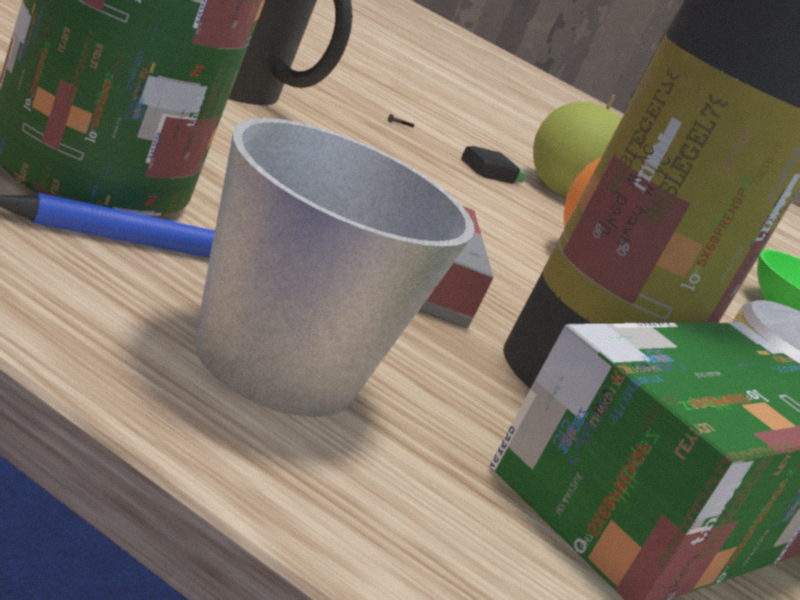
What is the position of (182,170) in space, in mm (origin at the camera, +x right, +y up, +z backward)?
(-88, 52, -455)

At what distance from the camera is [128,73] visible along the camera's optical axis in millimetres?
418

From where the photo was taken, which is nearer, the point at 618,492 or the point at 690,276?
the point at 618,492

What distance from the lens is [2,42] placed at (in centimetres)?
58.2

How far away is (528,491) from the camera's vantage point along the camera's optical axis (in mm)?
390

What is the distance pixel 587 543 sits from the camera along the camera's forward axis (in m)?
0.372

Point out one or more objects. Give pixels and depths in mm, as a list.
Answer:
- plug [492, 165]: 730 mm

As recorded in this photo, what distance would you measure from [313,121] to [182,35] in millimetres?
272

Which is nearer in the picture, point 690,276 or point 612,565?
point 612,565

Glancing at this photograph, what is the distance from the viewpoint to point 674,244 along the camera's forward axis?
0.436 m

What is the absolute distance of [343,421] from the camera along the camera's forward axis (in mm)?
388

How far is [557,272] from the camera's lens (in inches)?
18.50

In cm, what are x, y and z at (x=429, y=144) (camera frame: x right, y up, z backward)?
(2.0, 10.4, -75.2)

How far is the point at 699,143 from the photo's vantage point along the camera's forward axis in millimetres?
424

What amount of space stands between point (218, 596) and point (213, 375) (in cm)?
8.5

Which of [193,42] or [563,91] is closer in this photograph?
[193,42]

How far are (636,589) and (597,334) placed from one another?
0.276ft

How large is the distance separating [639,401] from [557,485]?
44 millimetres
